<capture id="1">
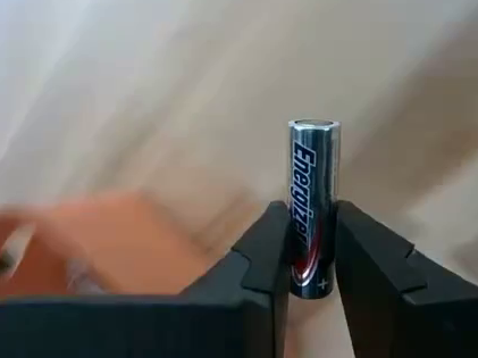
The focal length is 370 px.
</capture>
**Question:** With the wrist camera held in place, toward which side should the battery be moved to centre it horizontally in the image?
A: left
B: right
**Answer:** A: left

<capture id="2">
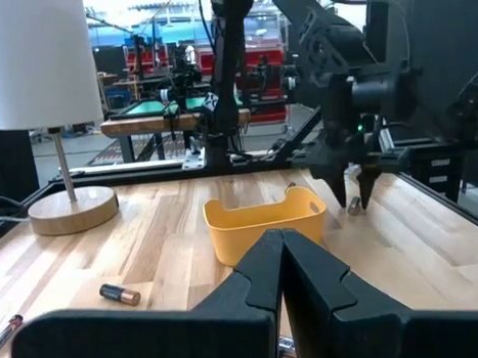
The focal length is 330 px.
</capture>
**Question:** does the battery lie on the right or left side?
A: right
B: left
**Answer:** B: left

